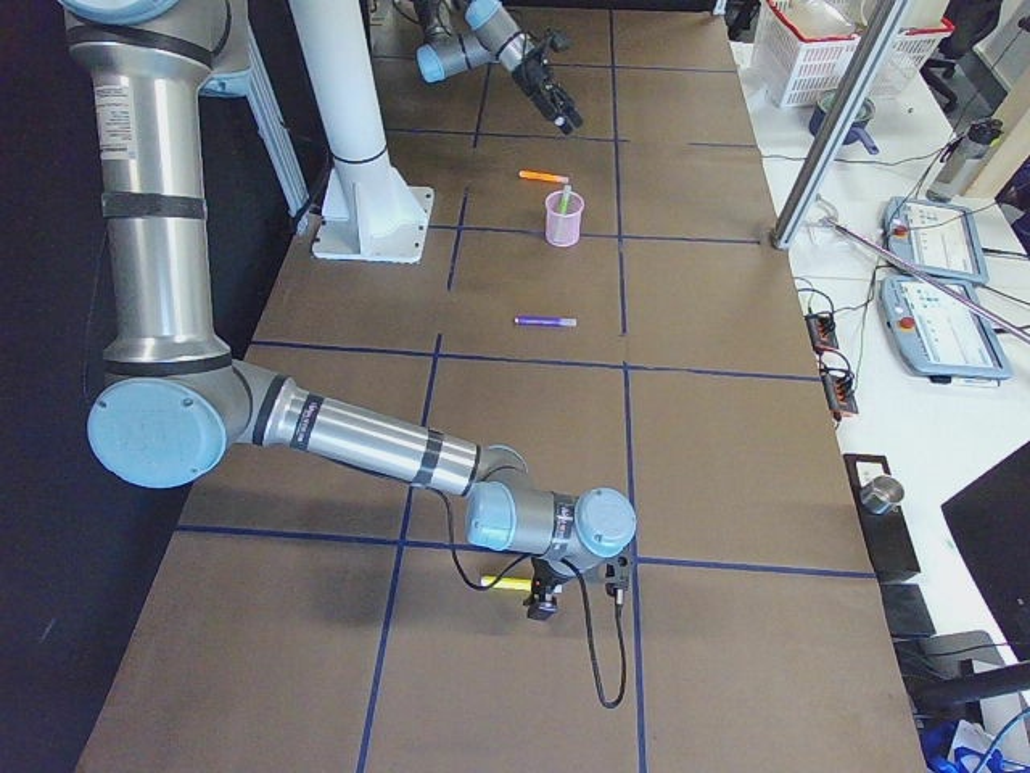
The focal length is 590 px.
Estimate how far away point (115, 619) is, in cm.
104.5
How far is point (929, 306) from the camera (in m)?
1.448
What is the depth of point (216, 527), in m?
1.038
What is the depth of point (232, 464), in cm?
110.8
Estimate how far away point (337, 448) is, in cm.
76.4
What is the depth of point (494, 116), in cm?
176.6
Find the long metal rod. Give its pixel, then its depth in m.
(852, 235), 1.590 m
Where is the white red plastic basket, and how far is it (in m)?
(805, 50), 1.804 m
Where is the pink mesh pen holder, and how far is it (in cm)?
(562, 219), 141.1 cm
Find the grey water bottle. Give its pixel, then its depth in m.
(951, 171), 1.617 m
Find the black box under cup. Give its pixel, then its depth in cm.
(889, 538), 106.5 cm
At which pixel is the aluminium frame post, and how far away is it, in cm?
(877, 31), 102.7 cm
